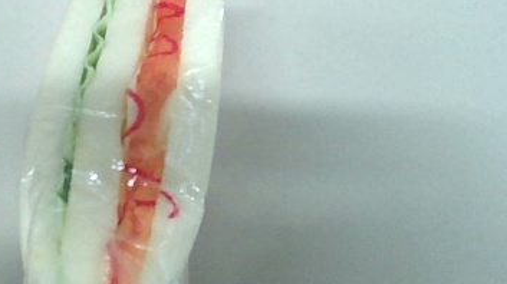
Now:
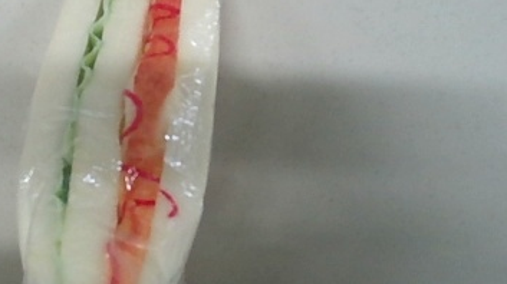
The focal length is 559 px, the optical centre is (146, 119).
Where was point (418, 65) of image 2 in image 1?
[345, 94]
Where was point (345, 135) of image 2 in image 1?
[294, 146]
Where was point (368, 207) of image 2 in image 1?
[312, 200]
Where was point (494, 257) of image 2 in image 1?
[407, 236]
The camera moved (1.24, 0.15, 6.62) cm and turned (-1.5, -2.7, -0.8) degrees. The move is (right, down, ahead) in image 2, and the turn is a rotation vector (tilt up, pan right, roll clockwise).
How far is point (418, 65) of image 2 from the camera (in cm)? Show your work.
Match in image 1: (345, 94)
Lens distortion: small
With the camera's turn undone = (345, 94) rotated by (1.5, 2.7, 0.8) degrees = (376, 82)
Parallax in x = 376 - 418 = -42 px
Pixels from centre = 376 - 146 = 230 px
Depth = (focal length * move right - pixels from centre * move ahead) / parallax = (559 * 1.24 - 230 * 6.62) / (-42) = (693.16 - 1522.6) / (-42) = -829.44 / (-42) = 19.7 cm
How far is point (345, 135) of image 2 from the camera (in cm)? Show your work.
Match in image 1: (294, 146)
Lens distortion: small
With the camera's turn undone = (294, 146) rotated by (1.5, 2.7, 0.8) degrees = (322, 134)
Parallax in x = 322 - 345 = -23 px
Pixels from centre = 322 - 146 = 176 px
Depth = (focal length * move right - pixels from centre * move ahead) / parallax = (559 * 1.24 - 176 * 6.62) / (-23) = (693.16 - 1165.12) / (-23) = -471.96 / (-23) = 20.5 cm
